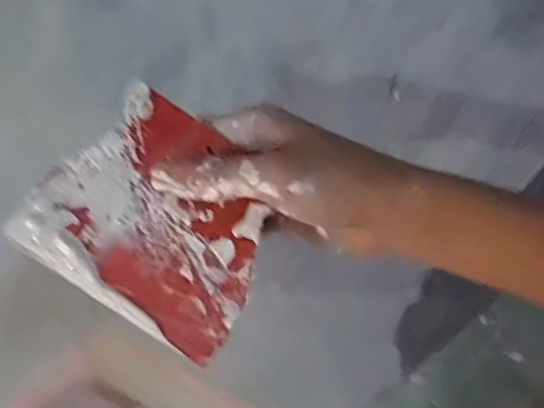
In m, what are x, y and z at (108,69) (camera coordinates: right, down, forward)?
(-0.119, -0.098, 0.434)

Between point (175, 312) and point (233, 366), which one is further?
point (233, 366)

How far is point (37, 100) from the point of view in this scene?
408 millimetres

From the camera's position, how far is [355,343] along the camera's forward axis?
1.415 m

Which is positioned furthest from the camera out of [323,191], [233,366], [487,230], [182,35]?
[233,366]

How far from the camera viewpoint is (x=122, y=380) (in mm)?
386

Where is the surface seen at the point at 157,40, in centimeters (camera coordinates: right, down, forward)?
(-8.8, -12.4, 45.5)

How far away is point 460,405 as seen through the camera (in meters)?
1.358

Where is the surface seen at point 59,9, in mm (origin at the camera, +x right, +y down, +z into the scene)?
(-141, -129, 396)

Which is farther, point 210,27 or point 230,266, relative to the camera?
point 210,27

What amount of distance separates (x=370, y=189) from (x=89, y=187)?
0.145 meters

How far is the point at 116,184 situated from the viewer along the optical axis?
0.314 meters

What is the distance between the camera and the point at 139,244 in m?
0.312

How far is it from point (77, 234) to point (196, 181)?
2.66 inches

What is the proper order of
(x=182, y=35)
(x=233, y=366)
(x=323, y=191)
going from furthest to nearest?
1. (x=233, y=366)
2. (x=182, y=35)
3. (x=323, y=191)

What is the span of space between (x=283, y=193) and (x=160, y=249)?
0.241 ft

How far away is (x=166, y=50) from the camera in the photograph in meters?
0.466

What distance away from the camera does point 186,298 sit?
311mm

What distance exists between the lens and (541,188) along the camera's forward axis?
1.268 metres

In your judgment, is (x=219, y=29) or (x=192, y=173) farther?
(x=219, y=29)

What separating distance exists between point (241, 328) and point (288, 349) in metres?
0.125

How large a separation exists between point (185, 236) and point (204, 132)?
0.058 metres

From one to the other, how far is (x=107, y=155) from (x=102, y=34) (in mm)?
145
